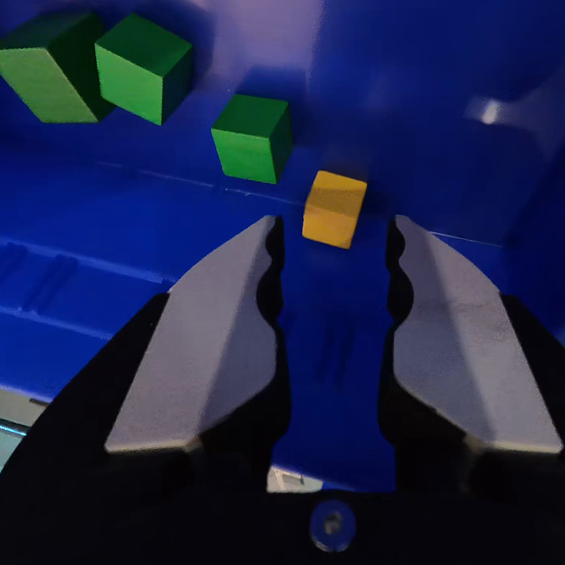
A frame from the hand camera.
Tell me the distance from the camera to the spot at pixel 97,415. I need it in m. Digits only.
0.073
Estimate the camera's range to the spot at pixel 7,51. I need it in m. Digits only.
0.121
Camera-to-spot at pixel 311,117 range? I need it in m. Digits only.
0.132
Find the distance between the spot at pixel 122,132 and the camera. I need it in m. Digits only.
0.173
